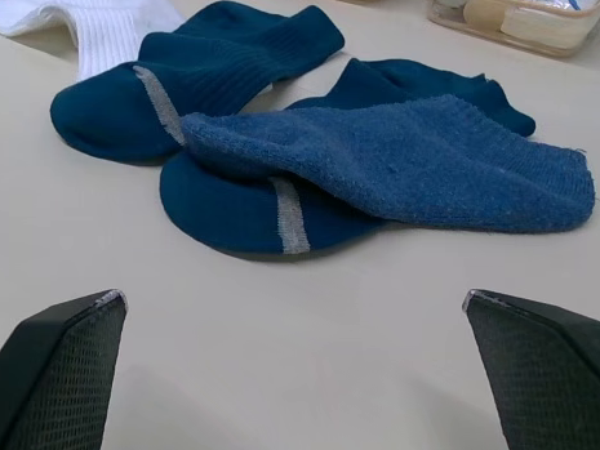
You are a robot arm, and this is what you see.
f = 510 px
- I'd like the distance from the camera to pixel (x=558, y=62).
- 36.6 centimeters.
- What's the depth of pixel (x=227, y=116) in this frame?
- 21.4 centimeters.
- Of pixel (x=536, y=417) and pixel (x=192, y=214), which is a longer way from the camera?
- Pixel (x=192, y=214).
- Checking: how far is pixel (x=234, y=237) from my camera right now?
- 16.7 centimeters.
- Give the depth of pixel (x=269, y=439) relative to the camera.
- 11.8 centimeters.
